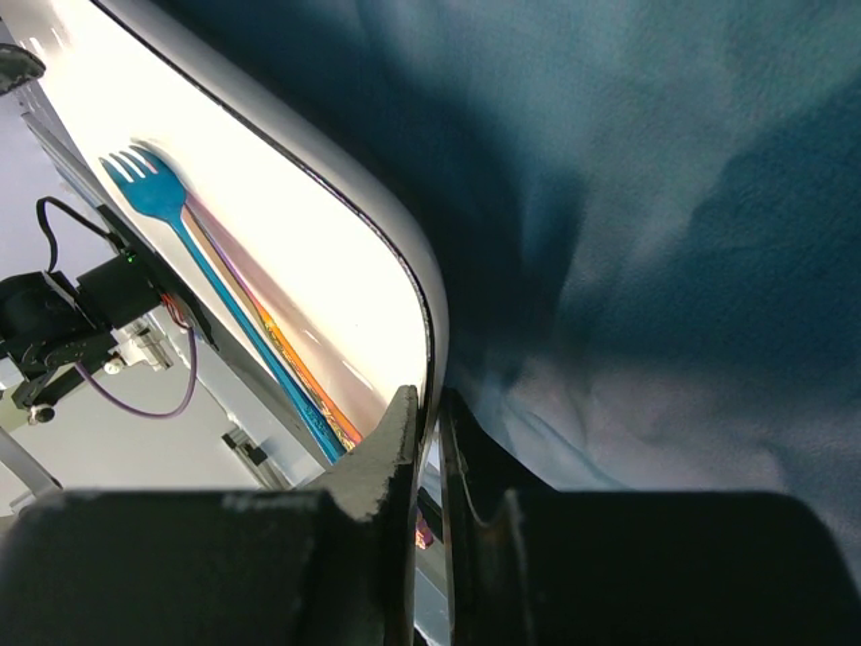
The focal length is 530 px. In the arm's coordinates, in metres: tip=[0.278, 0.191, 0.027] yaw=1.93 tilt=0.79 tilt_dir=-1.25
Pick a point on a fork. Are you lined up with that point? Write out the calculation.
Fork: pixel (154, 189)
Spot straight below the gripper: (476, 357)
Error right in the picture ≈ -0.164 m
Error up in the picture ≈ -0.002 m
Picture right, in the arm's axes = (cos(yaw), sin(yaw)) = (cos(1.93), sin(1.93)) = (-0.352, 0.936)
Picture up, in the arm's axes = (-sin(yaw), cos(yaw)) = (-0.936, -0.352)
Move = error right × picture right + error up × picture up = -0.164 × (-0.352, 0.936) + (-0.002) × (-0.936, -0.352) = (0.060, -0.153) m
Goal = tip + move = (0.278, 0.191) + (0.060, -0.153) = (0.338, 0.038) m
Length of the move = √(0.060² + (-0.153)²) = 0.164 m
Lined up (within 0.02 m)? 0.164 ≥ 0.02, so no
